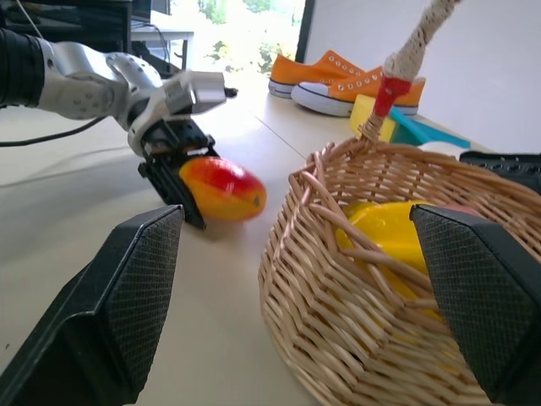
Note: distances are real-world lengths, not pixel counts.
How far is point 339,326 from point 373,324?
0.021 metres

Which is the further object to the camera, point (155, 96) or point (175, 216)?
point (155, 96)

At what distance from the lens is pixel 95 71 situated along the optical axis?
0.296m

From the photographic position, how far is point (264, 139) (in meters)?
0.514

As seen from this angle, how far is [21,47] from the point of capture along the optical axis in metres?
0.263

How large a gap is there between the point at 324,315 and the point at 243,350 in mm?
71

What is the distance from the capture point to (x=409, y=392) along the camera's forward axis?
0.505ft

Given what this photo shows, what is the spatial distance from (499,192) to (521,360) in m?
0.228

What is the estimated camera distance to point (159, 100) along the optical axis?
0.979 ft

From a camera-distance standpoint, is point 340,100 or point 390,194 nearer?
point 390,194

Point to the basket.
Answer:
(355, 280)

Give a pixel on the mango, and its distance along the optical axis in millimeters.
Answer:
(224, 189), 284 millimeters

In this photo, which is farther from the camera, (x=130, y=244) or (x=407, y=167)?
(x=407, y=167)

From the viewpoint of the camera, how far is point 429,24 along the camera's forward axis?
0.670 feet

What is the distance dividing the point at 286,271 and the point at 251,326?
0.060m

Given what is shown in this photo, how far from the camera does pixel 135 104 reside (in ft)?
1.060

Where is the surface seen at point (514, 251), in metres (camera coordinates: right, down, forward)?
(0.051, 0.010, 0.068)

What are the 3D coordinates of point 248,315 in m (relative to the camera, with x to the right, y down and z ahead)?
(-0.013, 0.080, 0.234)

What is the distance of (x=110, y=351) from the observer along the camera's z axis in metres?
0.059
